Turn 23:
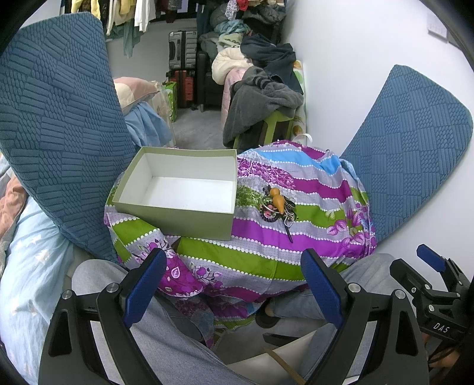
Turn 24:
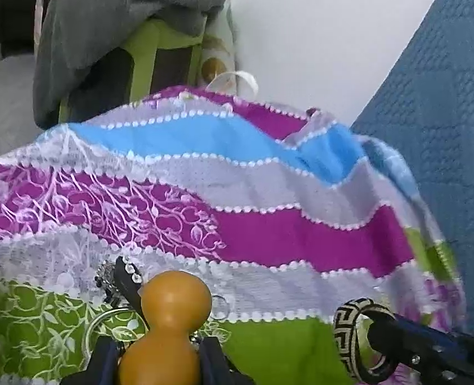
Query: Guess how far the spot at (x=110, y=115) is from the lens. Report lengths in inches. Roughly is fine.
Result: Approximately 14 inches.
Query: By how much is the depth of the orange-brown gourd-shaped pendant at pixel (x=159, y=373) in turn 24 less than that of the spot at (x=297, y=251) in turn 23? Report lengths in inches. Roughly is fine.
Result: 12 inches.
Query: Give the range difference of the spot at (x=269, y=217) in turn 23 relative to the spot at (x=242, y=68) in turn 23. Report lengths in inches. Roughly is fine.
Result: Approximately -21 inches.
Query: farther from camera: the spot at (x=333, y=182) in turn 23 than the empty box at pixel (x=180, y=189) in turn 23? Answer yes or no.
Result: Yes.
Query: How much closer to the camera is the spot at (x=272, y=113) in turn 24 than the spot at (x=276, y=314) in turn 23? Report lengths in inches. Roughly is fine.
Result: 5 inches.
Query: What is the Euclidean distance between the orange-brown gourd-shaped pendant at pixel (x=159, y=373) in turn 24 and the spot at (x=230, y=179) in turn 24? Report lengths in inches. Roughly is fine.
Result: Approximately 10 inches.
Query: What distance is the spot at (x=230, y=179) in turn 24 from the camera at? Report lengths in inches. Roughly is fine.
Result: Approximately 13 inches.
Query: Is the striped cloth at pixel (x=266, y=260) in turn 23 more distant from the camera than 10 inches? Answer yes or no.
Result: Yes.
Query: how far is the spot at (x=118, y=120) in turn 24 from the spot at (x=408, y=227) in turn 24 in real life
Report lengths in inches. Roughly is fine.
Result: Approximately 13 inches.
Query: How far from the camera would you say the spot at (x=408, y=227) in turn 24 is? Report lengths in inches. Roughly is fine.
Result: Approximately 13 inches.
